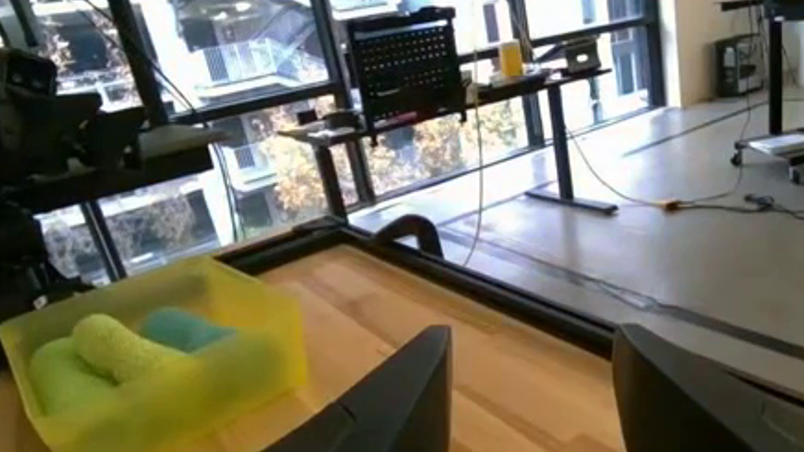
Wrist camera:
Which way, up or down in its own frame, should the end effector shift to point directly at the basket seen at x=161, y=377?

Move down.

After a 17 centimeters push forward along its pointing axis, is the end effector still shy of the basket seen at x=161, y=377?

Yes

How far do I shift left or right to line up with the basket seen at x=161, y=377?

Looks like 23.0 centimeters left.

